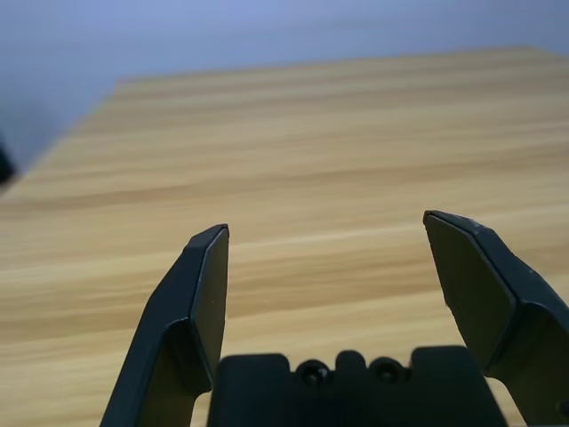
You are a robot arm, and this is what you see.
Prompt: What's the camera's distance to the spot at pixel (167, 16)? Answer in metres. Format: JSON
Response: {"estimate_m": 0.660}

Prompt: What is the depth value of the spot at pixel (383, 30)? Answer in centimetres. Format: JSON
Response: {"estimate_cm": 69.6}

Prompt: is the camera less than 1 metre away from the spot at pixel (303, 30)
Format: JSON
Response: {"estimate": true}

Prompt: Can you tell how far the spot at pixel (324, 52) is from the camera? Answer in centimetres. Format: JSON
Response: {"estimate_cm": 71.3}

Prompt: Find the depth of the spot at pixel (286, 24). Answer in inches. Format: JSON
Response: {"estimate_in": 26.8}

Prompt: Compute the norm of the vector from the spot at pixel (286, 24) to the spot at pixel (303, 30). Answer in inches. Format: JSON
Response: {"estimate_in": 1.4}

